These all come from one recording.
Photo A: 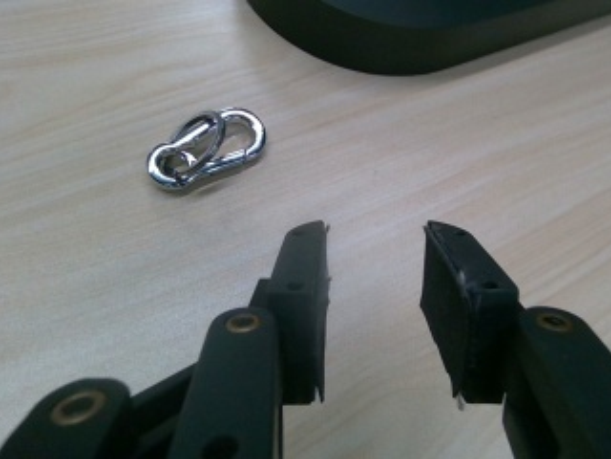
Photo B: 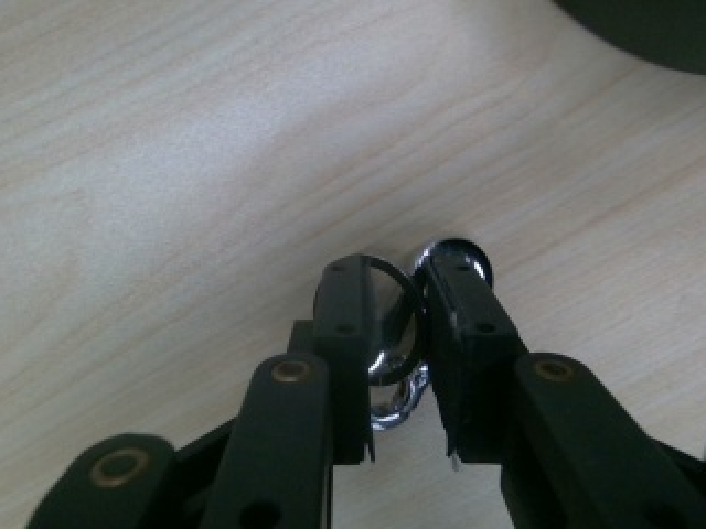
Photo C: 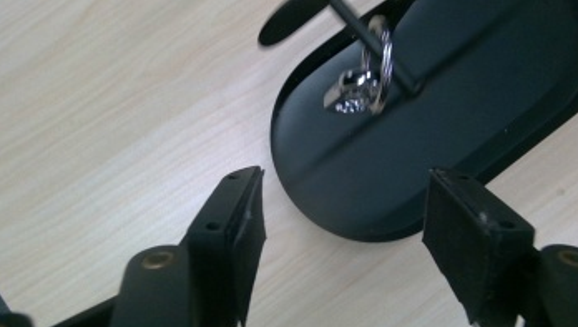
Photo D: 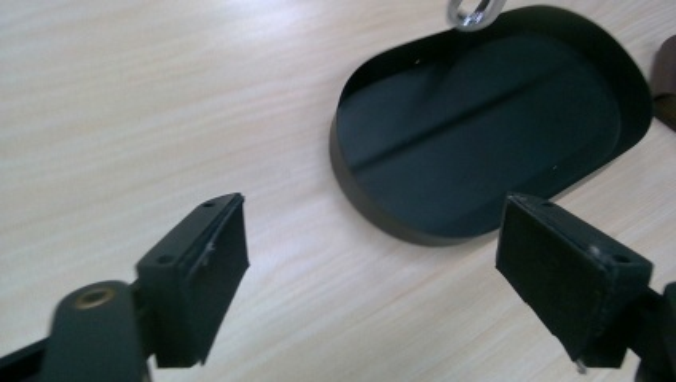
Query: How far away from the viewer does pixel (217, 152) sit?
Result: 24.0 cm
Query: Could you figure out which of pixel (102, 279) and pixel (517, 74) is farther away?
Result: pixel (517, 74)
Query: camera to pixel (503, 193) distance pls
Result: 26.8 cm
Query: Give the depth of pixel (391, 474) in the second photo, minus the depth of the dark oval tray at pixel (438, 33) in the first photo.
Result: -5.4 cm
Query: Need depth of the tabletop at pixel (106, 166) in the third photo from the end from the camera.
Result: 10.7 cm
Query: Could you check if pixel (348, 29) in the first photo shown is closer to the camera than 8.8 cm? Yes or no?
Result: no
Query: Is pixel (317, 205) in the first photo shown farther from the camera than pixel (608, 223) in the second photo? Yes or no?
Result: yes
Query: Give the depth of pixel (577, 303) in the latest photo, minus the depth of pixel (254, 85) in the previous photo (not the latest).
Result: -22.1 cm
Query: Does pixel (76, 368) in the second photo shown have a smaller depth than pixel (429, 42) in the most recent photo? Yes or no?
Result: yes
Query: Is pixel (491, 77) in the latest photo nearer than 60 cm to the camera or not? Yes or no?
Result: yes
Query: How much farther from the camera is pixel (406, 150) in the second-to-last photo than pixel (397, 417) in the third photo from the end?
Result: 18.3 cm
